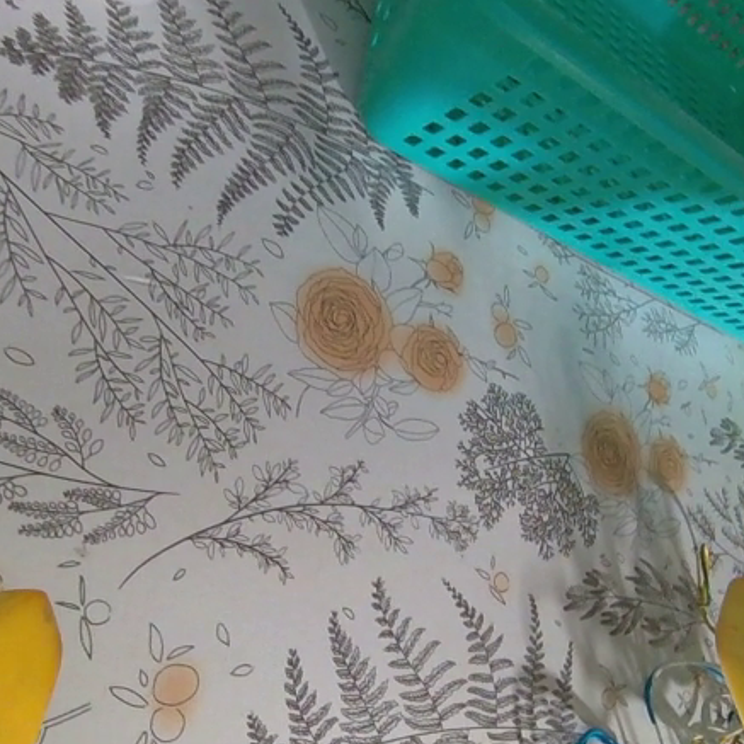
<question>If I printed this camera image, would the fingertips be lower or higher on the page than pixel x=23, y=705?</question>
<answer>higher</answer>
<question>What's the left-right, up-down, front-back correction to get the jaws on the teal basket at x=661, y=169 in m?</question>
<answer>right: 0.097 / up: 0.037 / forward: 0.167</answer>
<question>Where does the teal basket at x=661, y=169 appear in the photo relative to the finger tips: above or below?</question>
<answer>above</answer>
